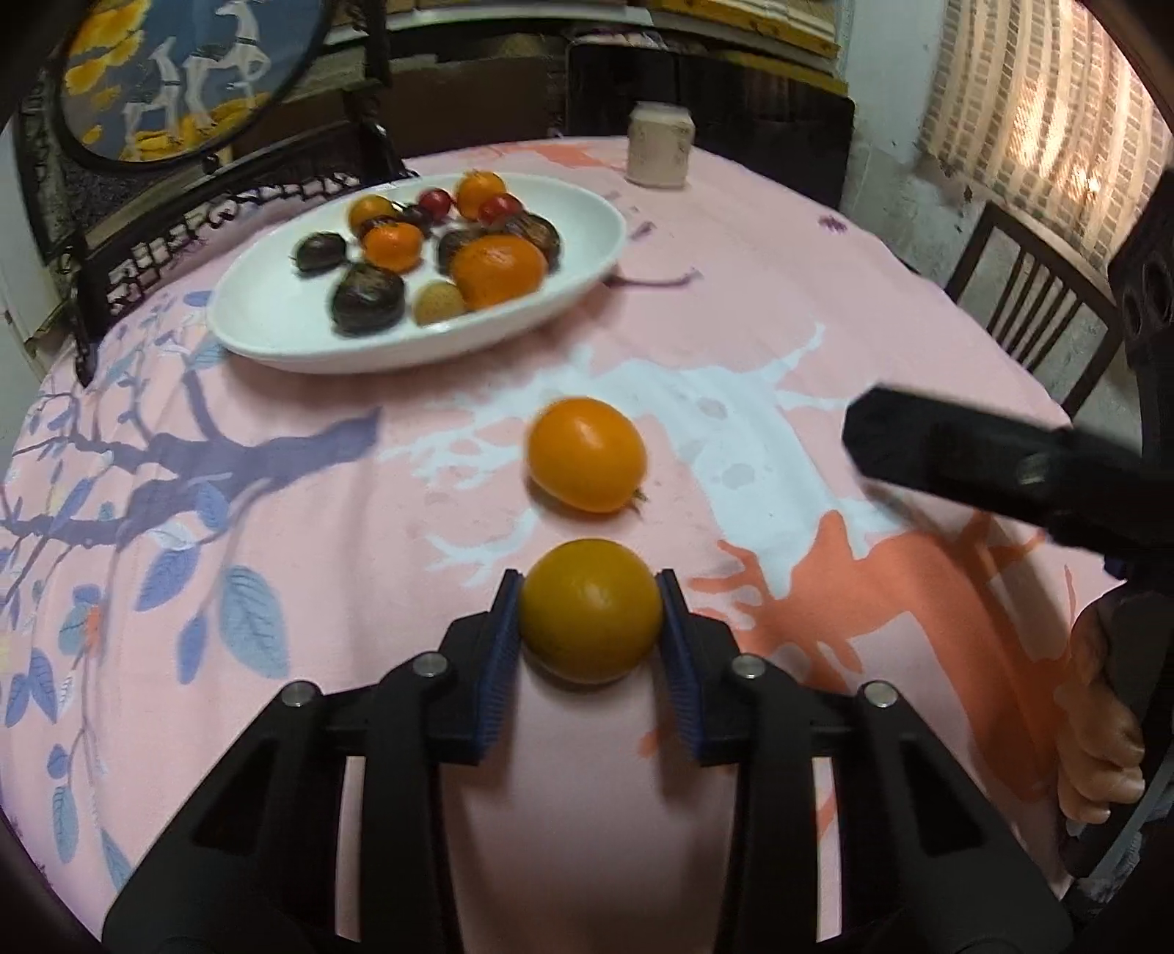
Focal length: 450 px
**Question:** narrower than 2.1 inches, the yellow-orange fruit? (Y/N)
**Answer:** Y

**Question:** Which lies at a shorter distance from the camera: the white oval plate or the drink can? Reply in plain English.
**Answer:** It looks like the white oval plate is nearer.

